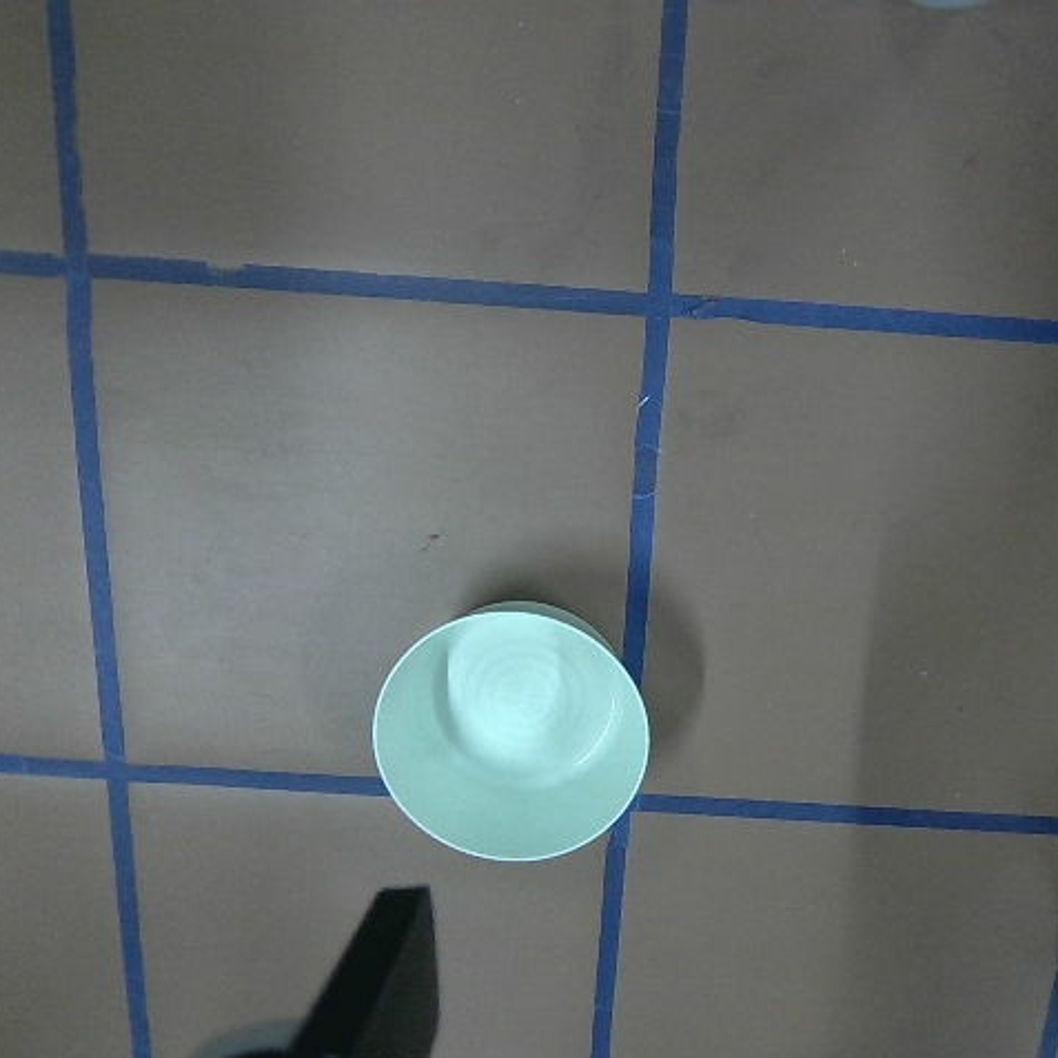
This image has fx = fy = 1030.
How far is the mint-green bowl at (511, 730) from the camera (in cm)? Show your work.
Real size: about 11.6 cm
Opposite edges: (453, 620), (569, 852)
Apparent size = sqrt((569 - 453)^2 + (852 - 620)^2) = 259 px
Depth = focal length * real size / apparent size = 1030 * 11.6 / 259 = 46.1 cm
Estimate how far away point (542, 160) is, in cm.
42.1
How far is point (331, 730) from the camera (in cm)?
48.8
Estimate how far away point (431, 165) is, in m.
0.421
